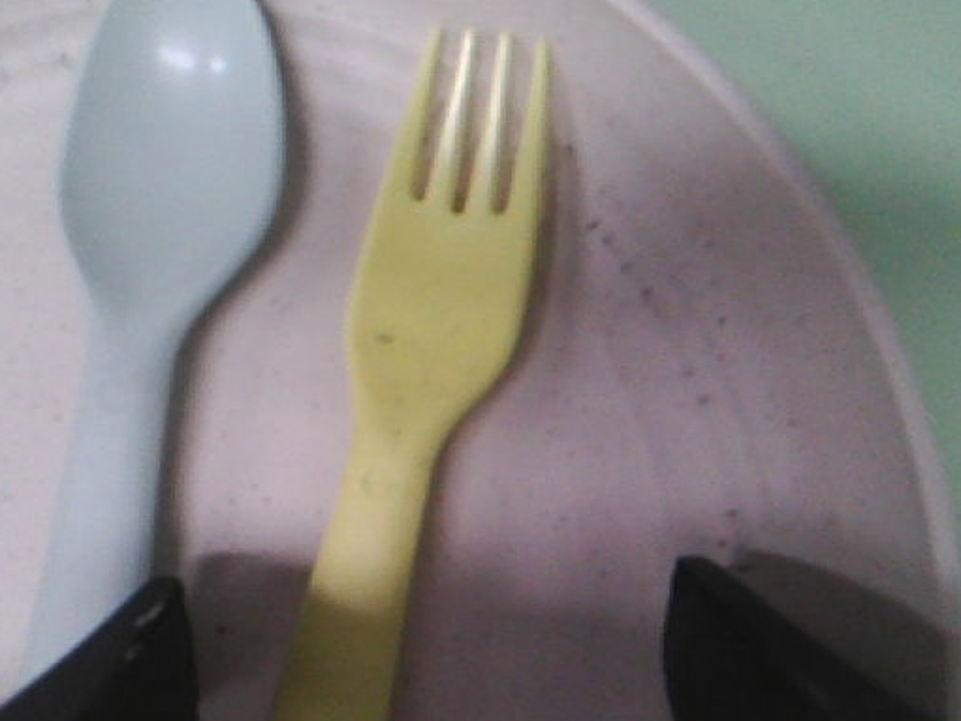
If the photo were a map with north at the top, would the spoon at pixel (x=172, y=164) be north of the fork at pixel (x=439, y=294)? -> yes
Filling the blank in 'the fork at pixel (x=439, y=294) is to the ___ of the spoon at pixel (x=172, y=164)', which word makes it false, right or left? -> left
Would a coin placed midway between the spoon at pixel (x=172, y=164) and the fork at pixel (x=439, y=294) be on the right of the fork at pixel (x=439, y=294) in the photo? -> no
